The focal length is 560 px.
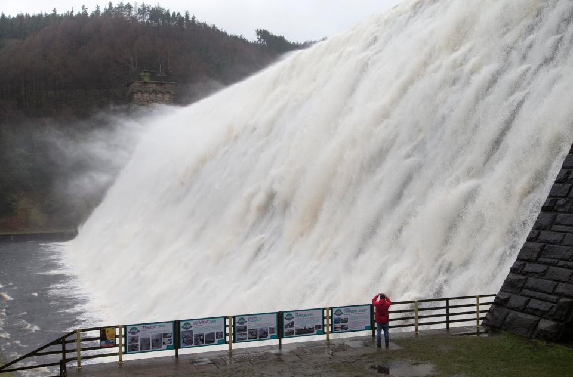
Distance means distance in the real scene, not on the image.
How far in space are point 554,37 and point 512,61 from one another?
1.21 meters

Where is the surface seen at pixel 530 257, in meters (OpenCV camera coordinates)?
(5.04, 1.42, 11.64)

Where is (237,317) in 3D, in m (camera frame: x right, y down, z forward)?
(-1.02, 2.68, 11.70)

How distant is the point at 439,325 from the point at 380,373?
3.30 meters

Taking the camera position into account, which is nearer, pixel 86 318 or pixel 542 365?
pixel 542 365

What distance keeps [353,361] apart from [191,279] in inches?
467

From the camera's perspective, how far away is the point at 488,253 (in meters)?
12.7

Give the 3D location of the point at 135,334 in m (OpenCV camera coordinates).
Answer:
(-2.97, 2.87, 11.06)

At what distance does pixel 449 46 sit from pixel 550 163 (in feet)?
22.8

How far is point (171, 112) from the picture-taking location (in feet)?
229

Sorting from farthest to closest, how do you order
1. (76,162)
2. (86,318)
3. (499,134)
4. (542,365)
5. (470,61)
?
1. (76,162)
2. (86,318)
3. (470,61)
4. (499,134)
5. (542,365)

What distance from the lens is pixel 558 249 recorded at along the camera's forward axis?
450 inches

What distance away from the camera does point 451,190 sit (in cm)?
1445

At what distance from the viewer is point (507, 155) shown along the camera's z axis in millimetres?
13906

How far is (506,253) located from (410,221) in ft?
9.52

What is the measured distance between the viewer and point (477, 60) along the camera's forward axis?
55.6ft

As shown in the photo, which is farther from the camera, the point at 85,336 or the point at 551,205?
the point at 85,336

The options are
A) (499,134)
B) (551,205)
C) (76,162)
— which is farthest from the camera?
(76,162)

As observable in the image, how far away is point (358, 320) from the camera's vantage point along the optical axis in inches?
482

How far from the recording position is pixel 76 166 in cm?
7138

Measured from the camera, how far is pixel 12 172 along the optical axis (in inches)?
2635

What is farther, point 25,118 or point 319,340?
point 25,118

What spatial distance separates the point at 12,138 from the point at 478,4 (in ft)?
227
